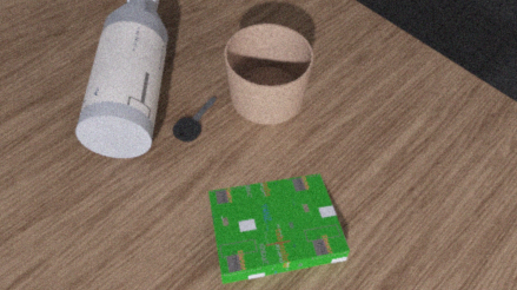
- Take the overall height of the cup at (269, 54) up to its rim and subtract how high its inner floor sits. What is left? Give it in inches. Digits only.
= 2
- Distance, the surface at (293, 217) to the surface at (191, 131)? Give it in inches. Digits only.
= 5
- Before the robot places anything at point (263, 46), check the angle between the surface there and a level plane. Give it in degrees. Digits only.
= 86
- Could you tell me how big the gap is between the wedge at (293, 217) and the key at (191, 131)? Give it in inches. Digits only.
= 2
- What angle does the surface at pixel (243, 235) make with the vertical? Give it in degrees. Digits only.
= 77
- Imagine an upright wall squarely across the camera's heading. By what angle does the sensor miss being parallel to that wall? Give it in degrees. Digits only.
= 55
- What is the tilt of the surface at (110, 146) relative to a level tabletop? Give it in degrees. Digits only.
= 90
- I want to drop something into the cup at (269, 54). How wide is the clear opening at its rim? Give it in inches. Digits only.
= 3
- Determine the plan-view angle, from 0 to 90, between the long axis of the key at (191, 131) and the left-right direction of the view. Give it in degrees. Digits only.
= 58
